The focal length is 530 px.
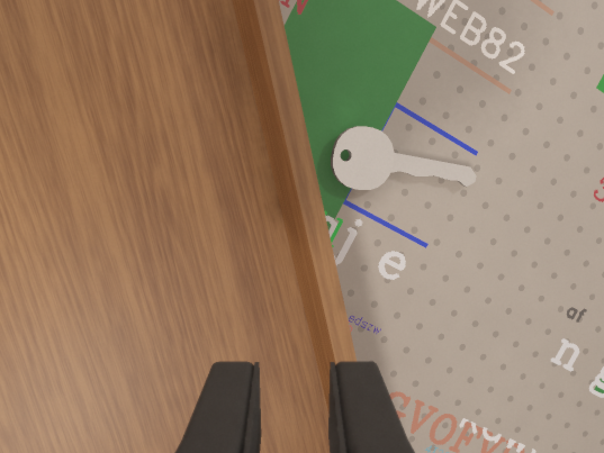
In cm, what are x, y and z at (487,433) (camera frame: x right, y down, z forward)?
(7.4, 8.2, 21.1)

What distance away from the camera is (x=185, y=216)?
16.9 centimetres

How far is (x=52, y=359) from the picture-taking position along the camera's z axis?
0.551 ft

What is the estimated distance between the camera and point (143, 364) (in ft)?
0.572

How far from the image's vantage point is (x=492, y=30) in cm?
18.3

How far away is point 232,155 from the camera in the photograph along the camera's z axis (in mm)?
169

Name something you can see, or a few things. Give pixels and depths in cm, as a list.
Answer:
- key [382,161]: 18.0 cm

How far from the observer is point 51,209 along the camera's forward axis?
0.160 metres

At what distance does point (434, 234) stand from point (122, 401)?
12.3cm

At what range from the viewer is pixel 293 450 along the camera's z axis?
0.191m

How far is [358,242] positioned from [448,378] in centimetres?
6.6

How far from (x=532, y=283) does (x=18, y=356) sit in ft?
0.603

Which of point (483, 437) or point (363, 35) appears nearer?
point (363, 35)

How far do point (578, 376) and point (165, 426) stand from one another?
6.42 inches

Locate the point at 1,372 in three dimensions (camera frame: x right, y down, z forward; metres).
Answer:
(-0.095, 0.046, 0.165)

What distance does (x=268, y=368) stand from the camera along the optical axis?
0.603 feet
